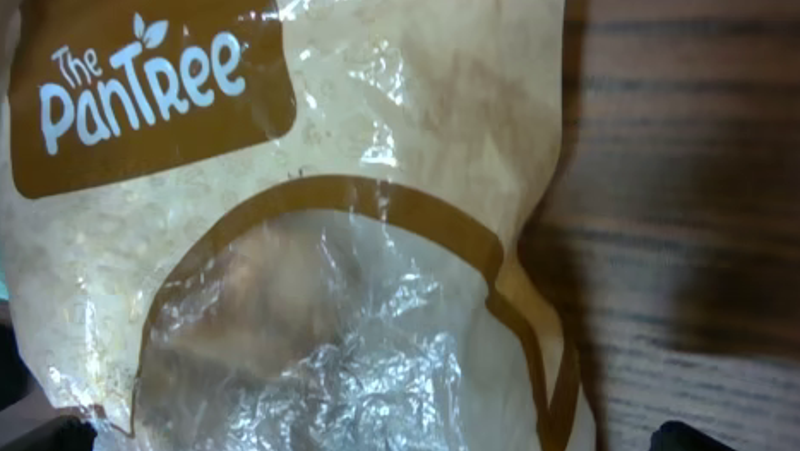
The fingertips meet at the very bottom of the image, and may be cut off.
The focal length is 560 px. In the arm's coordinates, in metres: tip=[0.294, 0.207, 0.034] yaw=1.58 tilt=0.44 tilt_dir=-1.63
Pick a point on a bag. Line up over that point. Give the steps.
Bag: pixel (273, 127)
Spot straight below the gripper: (382, 448)
Gap right in the picture: about -0.023 m
Gap up in the picture: about 0.051 m
Picture right, in the arm's axes = (cos(yaw), sin(yaw)) = (cos(1.58), sin(1.58)) = (-0.009, 1.000)
Picture up, in the arm's axes = (-sin(yaw), cos(yaw)) = (-1.000, -0.009)
Move = gap right * picture right + gap up * picture up = -0.023 * (-0.009, 1.000) + 0.051 * (-1.000, -0.009) = (-0.051, -0.023) m
Goal = tip + move = (0.294, 0.207) + (-0.051, -0.023) = (0.243, 0.184) m
Distance to move = sqrt((-0.051)^2 + (-0.023)^2) = 0.056 m
Lined up before the move (within 0.02 m)? 0.056 >= 0.02, so no
